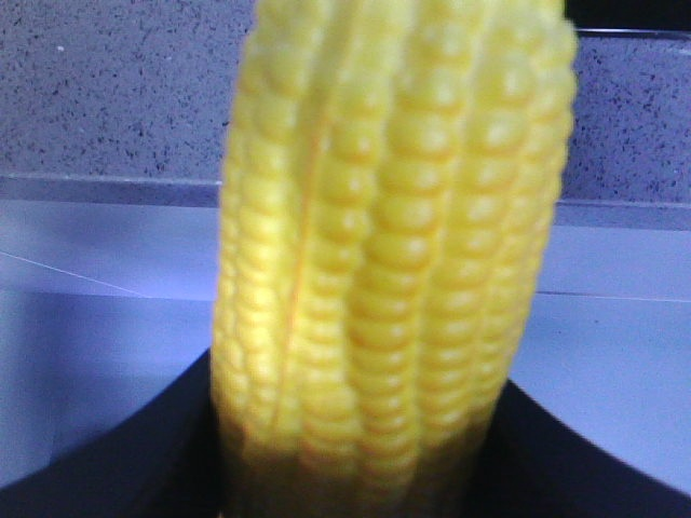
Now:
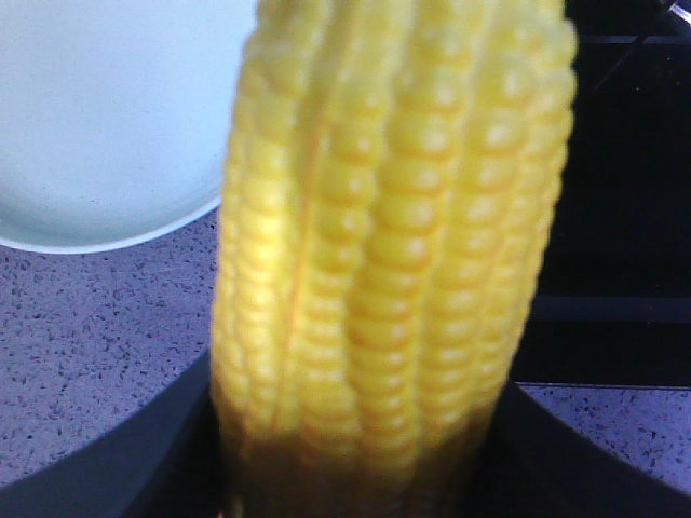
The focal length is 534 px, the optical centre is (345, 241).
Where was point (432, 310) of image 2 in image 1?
moved
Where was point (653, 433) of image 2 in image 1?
[653, 76]
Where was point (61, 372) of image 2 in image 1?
[140, 27]
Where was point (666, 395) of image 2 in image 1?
[664, 47]
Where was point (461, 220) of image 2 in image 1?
moved
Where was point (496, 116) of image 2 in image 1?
moved
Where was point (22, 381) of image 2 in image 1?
[106, 33]
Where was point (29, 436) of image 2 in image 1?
[113, 75]
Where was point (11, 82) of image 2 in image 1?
out of view
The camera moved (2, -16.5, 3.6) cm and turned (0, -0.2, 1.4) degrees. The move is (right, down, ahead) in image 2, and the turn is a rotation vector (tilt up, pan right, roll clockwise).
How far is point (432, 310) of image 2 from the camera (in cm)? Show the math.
Same point in image 1: it moved, so can't triangulate
Depth by eye ~ 7.1 cm
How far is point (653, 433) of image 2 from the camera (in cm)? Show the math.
Same point in image 1: (653, 76)
Lens distortion: small
Without the rotation = (653, 76) rotated by (0, 0.2, -1.4) degrees = (651, 68)
Disparity in y = 68 - 433 = -365 px
Pixels from centre = 68 - 241 = -173 px
Depth = (focal length * move down - pixels from centre * move ahead) / disparity = (534 * (-16.5) - (-173) * 3.6) / (-365) = (-8811 - (-622.8)) / (-365) = -8188.2 / (-365) = 22.4 cm
